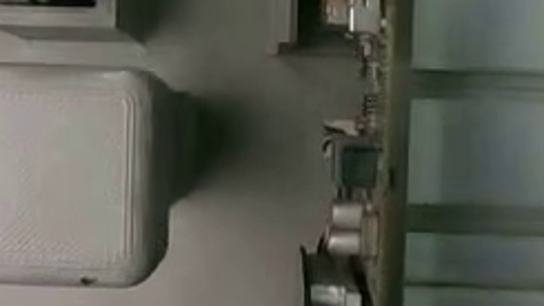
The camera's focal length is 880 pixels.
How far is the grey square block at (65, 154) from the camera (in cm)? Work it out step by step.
True size ~ 2.8 cm
Endpoints: (62, 284), (68, 65)
Size in the image = sqrt((68 - 62)**2 + (284 - 65)**2) = 219 px
Distance from the camera = focal length * true size / size in the image = 880 * 2.8 / 219 = 11.3 cm
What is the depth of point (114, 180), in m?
0.112
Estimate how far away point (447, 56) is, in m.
0.259
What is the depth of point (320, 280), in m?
0.185
